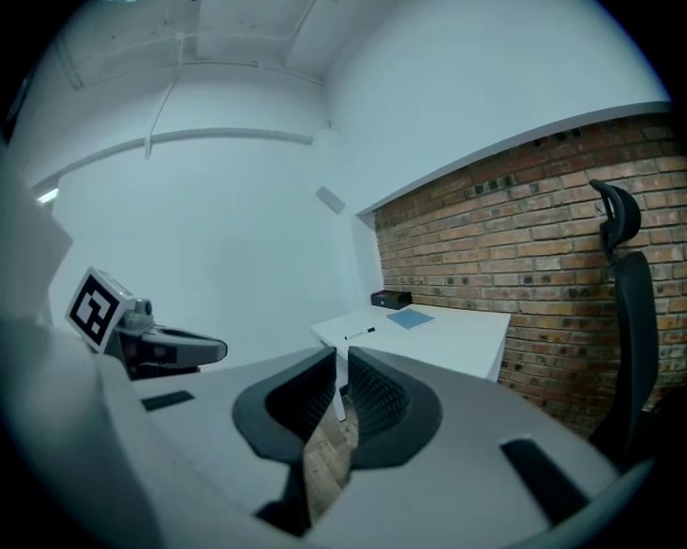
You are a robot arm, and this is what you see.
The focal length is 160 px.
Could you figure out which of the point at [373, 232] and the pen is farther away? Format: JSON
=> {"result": "point at [373, 232]"}
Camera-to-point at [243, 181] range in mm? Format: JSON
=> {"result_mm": 879}
